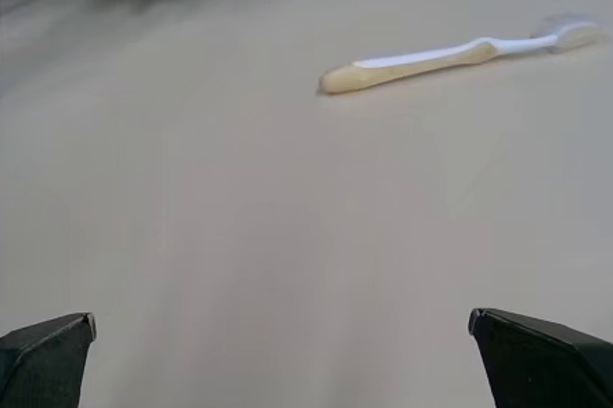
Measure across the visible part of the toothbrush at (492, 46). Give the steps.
Actual span ≈ 18.6 cm
Edge pixels: (320, 81), (597, 26)
Apparent span = √((597 - 320)² + (81 - 26)²) = 282 px
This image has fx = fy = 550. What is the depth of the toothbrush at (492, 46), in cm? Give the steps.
Depth = focal length × actual span / apparent span = 550 × 18.6 / 282 = 36.3 cm
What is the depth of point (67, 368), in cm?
8.8
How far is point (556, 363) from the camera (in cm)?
7.5
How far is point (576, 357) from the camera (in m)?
0.072
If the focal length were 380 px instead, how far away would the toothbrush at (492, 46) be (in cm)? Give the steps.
Depth = focal length × actual span / apparent span = 380 × 18.6 / 282 = 25.1 cm
